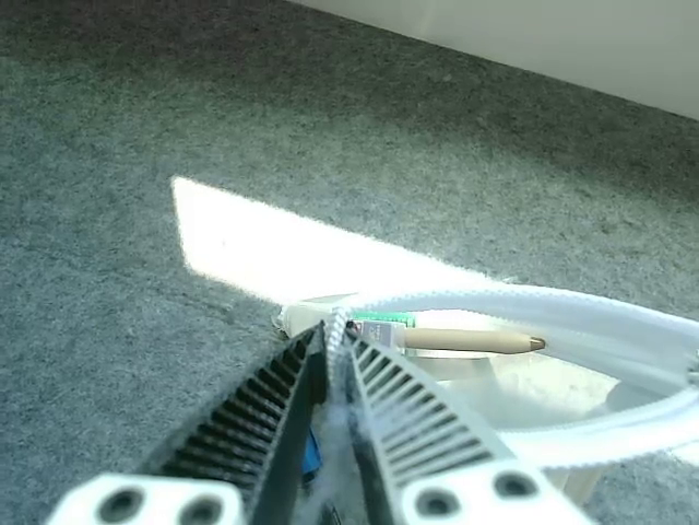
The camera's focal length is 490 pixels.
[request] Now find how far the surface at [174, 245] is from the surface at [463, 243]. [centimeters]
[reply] roughly 20.3cm
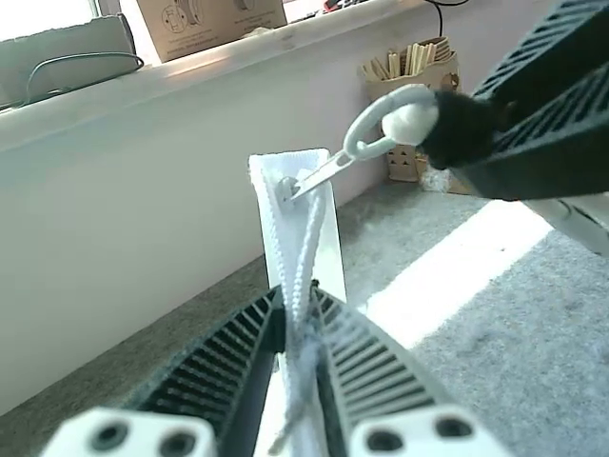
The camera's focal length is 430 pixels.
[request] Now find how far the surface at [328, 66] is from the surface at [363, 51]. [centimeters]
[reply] roughly 7.0cm
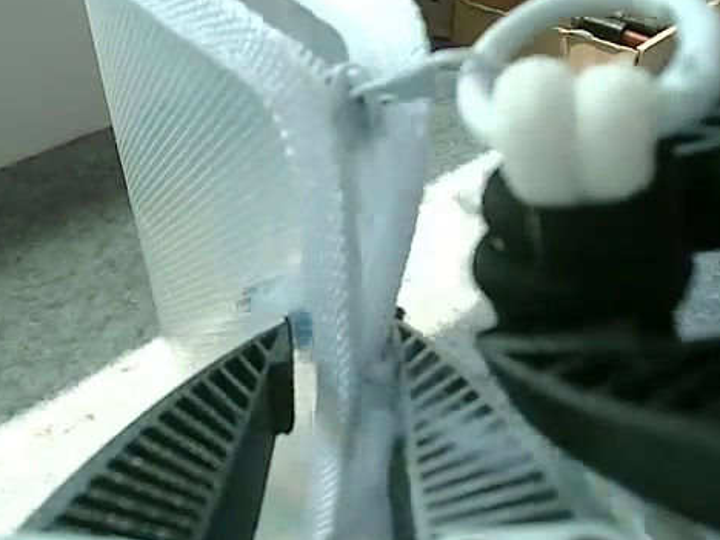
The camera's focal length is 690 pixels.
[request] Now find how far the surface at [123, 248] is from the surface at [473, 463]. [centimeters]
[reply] roughly 35.6cm
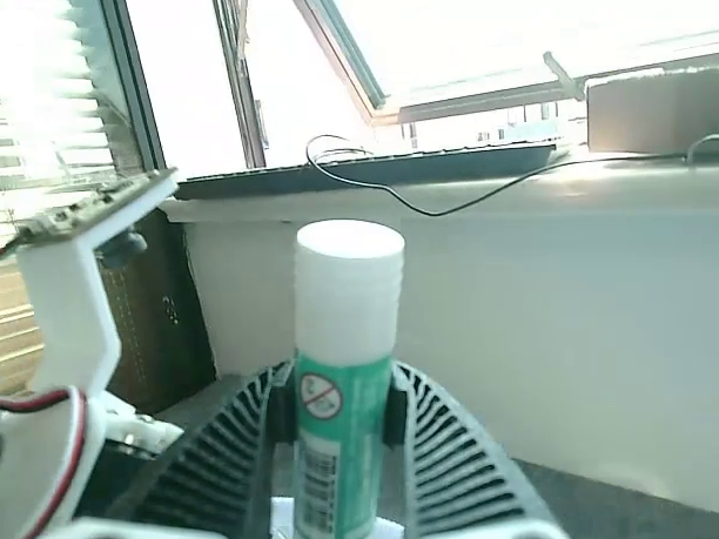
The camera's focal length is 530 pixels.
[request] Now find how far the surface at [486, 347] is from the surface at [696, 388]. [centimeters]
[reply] roughly 16.8cm
